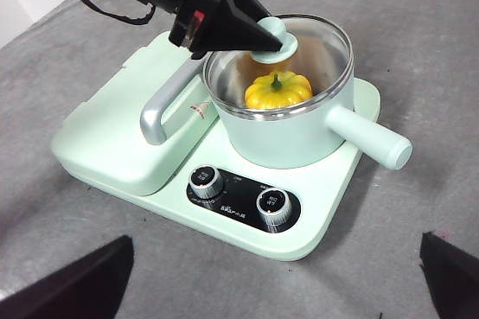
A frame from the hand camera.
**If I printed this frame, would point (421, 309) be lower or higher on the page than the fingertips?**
lower

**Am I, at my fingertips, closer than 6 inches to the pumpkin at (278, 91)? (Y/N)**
N

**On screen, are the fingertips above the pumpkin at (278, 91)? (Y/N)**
N

